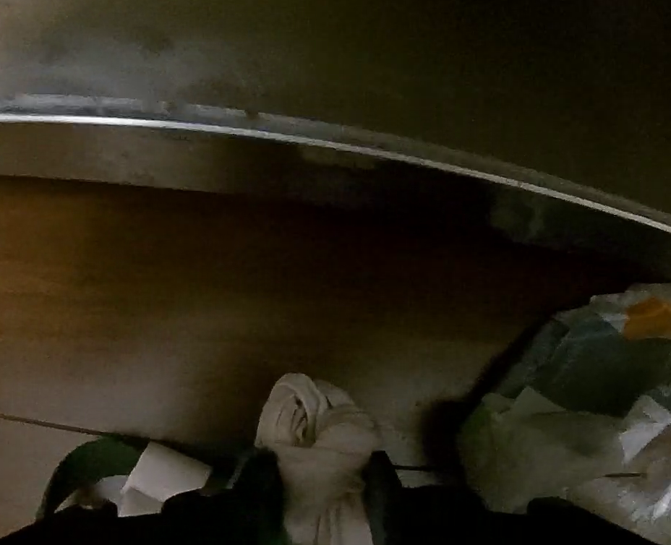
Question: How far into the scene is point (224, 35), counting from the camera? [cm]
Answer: ~9.2cm

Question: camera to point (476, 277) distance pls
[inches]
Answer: ~8.0in

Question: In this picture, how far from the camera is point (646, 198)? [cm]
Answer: ~10.3cm

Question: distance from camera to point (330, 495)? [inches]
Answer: ~5.0in

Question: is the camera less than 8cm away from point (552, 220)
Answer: no

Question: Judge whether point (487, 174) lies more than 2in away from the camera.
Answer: yes

